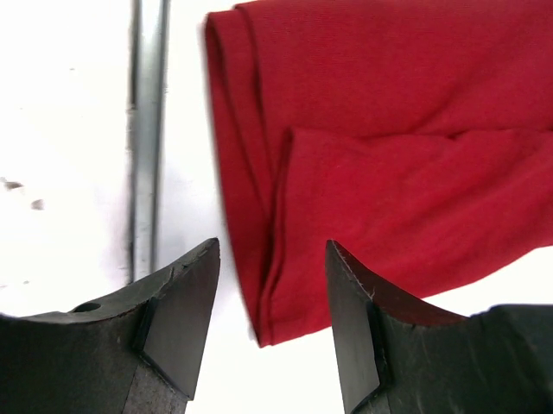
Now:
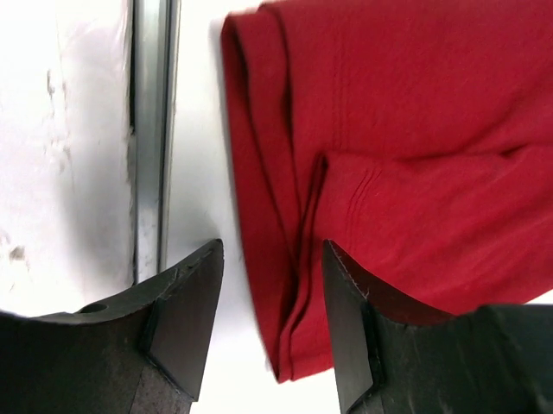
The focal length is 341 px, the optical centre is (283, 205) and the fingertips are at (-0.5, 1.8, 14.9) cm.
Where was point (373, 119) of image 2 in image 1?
[331, 101]
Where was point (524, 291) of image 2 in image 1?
[483, 267]
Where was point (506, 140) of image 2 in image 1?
[449, 124]
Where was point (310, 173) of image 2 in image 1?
[279, 145]
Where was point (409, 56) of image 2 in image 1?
[357, 49]
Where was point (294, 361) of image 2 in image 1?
[273, 326]
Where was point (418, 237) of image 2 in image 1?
[380, 210]
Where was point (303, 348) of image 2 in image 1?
[281, 313]
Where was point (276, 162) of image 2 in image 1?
[250, 136]
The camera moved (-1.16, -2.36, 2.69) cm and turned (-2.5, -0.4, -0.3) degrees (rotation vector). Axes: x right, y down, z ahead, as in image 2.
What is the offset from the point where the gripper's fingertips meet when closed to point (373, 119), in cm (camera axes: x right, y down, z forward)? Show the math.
Same point in image 1: (331, 101)
Lens distortion: small
With the camera's turn undone = (331, 101) rotated by (2.5, 0.4, 0.3) degrees = (335, 85)
Parallax in x = 335 - 373 = -38 px
Pixels from centre = 335 - 283 = 52 px
Depth = (focal length * move right - pixels from centre * move ahead) / parallax = (341 * (-1.16) - 52 * 2.69) / (-38) = (-395.56 - 139.88) / (-38) = -535.44 / (-38) = 14.1 cm
Right of the camera = (x - centre x) * depth / focal length = (373 - 283) * 14.1 / 341 = 3.7 cm
Down from the camera = (y - centre y) * depth / focal length = (119 - 205) * 14.1 / 341 = -3.6 cm
From the fingertips = (right, down, depth) - fingertips = (3.7, -3.6, 14.1) - (-0.5, 1.8, 14.9) = (4.2, -5.4, -0.8) cm
Is that point where the fingertips would close? no
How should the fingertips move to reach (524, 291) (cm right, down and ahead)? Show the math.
Same point in image 1: (483, 267)
Lens distortion: small
With the camera's turn undone = (483, 267) rotated by (2.5, 0.4, 0.3) degrees = (485, 253)
Parallax in x = 485 - 524 = -39 px
Pixels from centre = 485 - 283 = 202 px
Depth = (focal length * move right - pixels from centre * move ahead) / parallax = (341 * (-1.16) - 202 * 2.69) / (-39) = (-395.56 - 543.38) / (-39) = -938.94 / (-39) = 24.1 cm
Right of the camera: about 17.3 cm
Down from the camera: about 6.2 cm
From the fingertips = (right, down, depth) - fingertips = (17.3, 6.2, 24.1) - (-0.5, 1.8, 14.9) = (17.8, 4.4, 9.2) cm
Is that point where the fingertips would close? no
